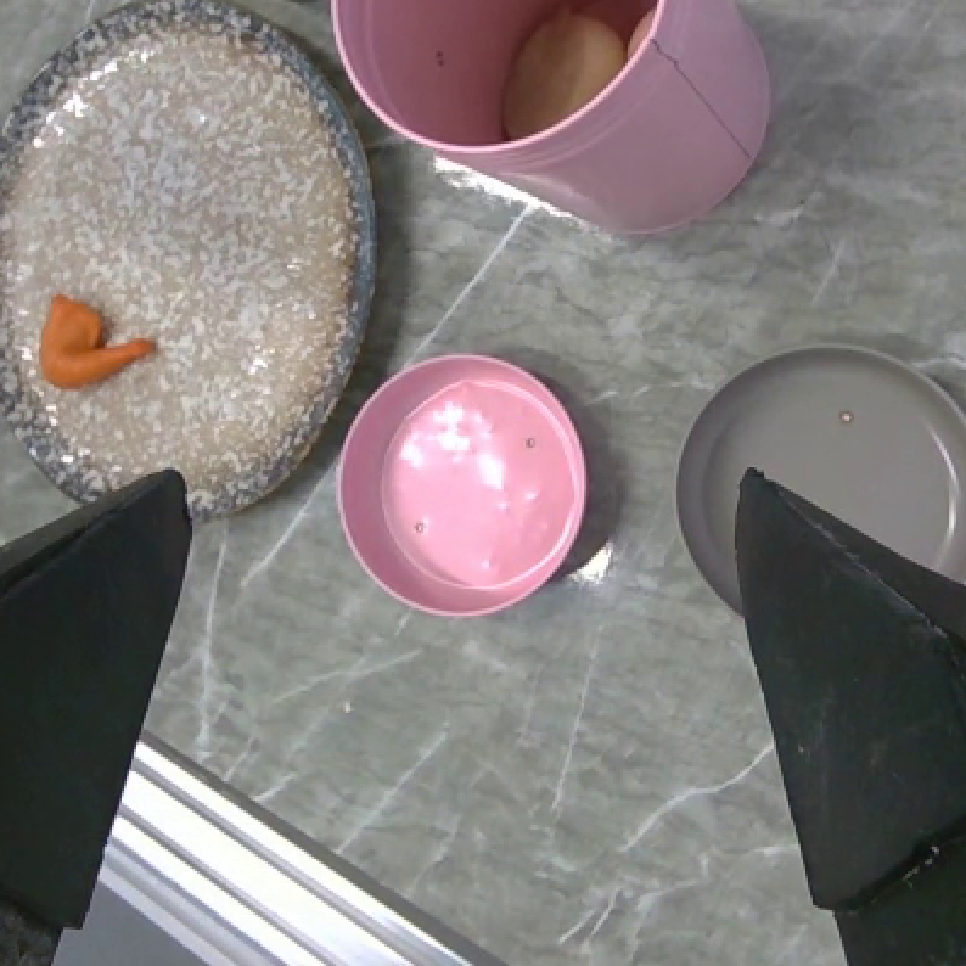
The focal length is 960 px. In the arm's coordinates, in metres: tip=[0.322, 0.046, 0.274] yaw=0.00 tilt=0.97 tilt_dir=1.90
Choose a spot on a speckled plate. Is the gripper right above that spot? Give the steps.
Speckled plate: pixel (176, 176)
Spot straight below the gripper: (756, 434)
Offset right in the picture: about -0.299 m
Offset up in the picture: about 0.131 m
Picture right, in the arm's axes = (cos(yaw), sin(yaw)) = (cos(0.00), sin(0.00)) = (1.000, 0.000)
Picture up, in the arm's axes = (-sin(yaw), cos(yaw)) = (0.000, 1.000)
Move = offset right * picture right + offset up * picture up = -0.299 * (1.000, 0.000) + 0.131 * (0.000, 1.000) = (-0.299, 0.131) m
Goal = tip + move = (0.322, 0.046) + (-0.299, 0.131) = (0.023, 0.177) m
Length of the move = sqrt((-0.299)^2 + 0.131^2) = 0.326 m
Lined up (within 0.02 m)? 0.326 >= 0.02, so no
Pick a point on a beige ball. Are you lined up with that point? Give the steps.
Beige ball: pixel (565, 64)
Spot straight below the gripper: (756, 434)
Offset right in the picture: about -0.067 m
Offset up in the picture: about 0.146 m
Picture right, in the arm's axes = (cos(yaw), sin(yaw)) = (cos(0.00), sin(0.00)) = (1.000, 0.000)
Picture up, in the arm's axes = (-sin(yaw), cos(yaw)) = (0.000, 1.000)
Move = offset right * picture right + offset up * picture up = -0.067 * (1.000, 0.000) + 0.146 * (0.000, 1.000) = (-0.067, 0.146) m
Goal = tip + move = (0.322, 0.046) + (-0.067, 0.146) = (0.255, 0.192) m
Length of the move = sqrt((-0.067)^2 + 0.146^2) = 0.161 m
Lined up (within 0.02 m)? 0.161 >= 0.02, so no
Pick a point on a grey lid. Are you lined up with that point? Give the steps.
Grey lid: pixel (843, 424)
Spot straight below the gripper: (756, 434)
Offset right in the picture: about 0.032 m
Offset up in the picture: about 0.004 m
Picture right, in the arm's axes = (cos(yaw), sin(yaw)) = (cos(0.00), sin(0.00)) = (1.000, 0.000)
Picture up, in the arm's axes = (-sin(yaw), cos(yaw)) = (0.000, 1.000)
Move = offset right * picture right + offset up * picture up = 0.032 * (1.000, 0.000) + 0.004 * (0.000, 1.000) = (0.032, 0.004) m
Goal = tip + move = (0.322, 0.046) + (0.032, 0.004) = (0.354, 0.050) m
Length of the move = sqrt(0.032^2 + 0.004^2) = 0.032 m
Lined up (within 0.02 m)? 0.032 >= 0.02, so no
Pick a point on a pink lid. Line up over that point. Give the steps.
Pink lid: pixel (463, 461)
Spot straight below the gripper: (756, 434)
Offset right in the picture: about -0.130 m
Offset up in the picture: about -0.014 m
Picture right, in the arm's axes = (cos(yaw), sin(yaw)) = (cos(0.00), sin(0.00)) = (1.000, 0.000)
Picture up, in the arm's axes = (-sin(yaw), cos(yaw)) = (0.000, 1.000)
Move = offset right * picture right + offset up * picture up = -0.130 * (1.000, 0.000) + (-0.014) * (0.000, 1.000) = (-0.130, -0.014) m
Goal = tip + move = (0.322, 0.046) + (-0.130, -0.014) = (0.192, 0.032) m
Length of the move = sqrt((-0.130)^2 + (-0.014)^2) = 0.131 m
Lined up already (within 0.02 m)? 0.131 >= 0.02, so no
